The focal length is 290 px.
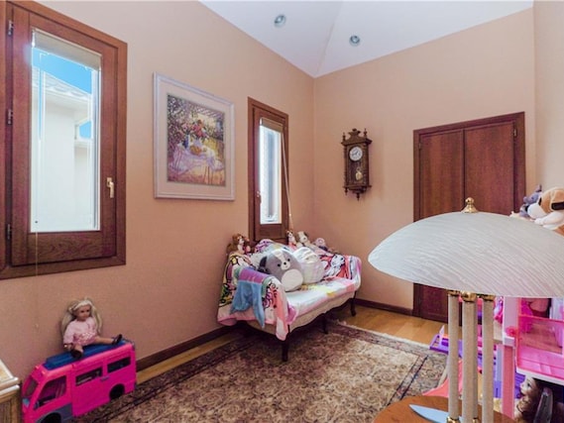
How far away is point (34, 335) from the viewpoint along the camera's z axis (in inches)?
64.8

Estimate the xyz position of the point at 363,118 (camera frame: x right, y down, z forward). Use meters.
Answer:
(1.00, -1.14, 3.53)

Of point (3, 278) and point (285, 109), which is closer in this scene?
point (3, 278)

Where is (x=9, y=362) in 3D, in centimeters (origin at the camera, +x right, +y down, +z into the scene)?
(-147, 81, 157)

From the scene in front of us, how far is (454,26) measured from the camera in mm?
2916

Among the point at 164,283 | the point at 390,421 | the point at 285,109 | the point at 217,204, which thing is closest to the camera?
the point at 390,421

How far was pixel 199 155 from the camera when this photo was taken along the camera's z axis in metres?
2.48

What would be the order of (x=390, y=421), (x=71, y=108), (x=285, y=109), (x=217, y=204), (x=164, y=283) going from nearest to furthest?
(x=390, y=421) → (x=71, y=108) → (x=164, y=283) → (x=217, y=204) → (x=285, y=109)

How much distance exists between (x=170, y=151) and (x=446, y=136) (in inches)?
107

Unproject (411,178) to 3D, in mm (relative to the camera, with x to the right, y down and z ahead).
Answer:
(1442, -362, 3181)

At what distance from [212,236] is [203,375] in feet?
3.58

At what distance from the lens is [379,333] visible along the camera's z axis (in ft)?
8.80

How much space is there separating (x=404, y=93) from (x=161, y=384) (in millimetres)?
3548

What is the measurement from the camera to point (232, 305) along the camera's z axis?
2.41m

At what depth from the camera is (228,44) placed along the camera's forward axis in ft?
9.07

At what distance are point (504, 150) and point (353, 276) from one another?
1.88 metres

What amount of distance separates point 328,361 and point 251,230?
141 centimetres

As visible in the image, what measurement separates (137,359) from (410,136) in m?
3.31

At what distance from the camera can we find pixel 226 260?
269cm

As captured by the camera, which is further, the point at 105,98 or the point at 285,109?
the point at 285,109

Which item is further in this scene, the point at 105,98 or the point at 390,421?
the point at 105,98

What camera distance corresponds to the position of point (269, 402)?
168 centimetres

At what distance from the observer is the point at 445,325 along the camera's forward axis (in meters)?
2.82
